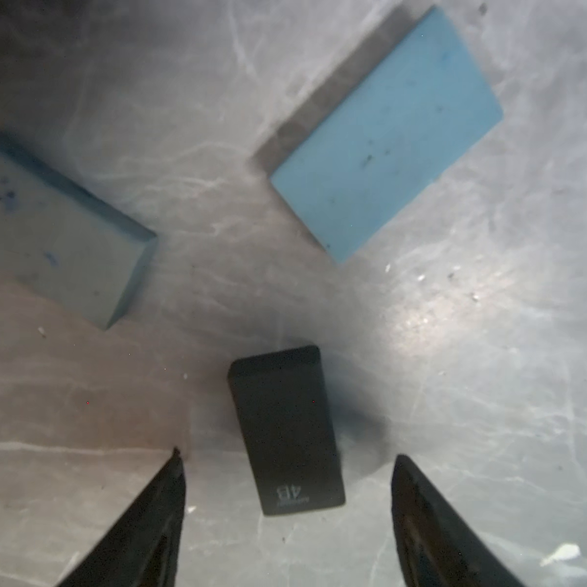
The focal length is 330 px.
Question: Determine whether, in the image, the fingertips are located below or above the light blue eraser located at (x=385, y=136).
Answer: In the image, the fingertips are below the light blue eraser located at (x=385, y=136).

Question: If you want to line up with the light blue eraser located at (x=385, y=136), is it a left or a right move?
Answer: My answer: right.

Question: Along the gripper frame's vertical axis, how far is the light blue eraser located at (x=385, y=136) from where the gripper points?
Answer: Move the gripper 84 millimeters up.

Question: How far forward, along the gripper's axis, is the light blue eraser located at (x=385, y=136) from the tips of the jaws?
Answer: Around 12 millimeters forward.

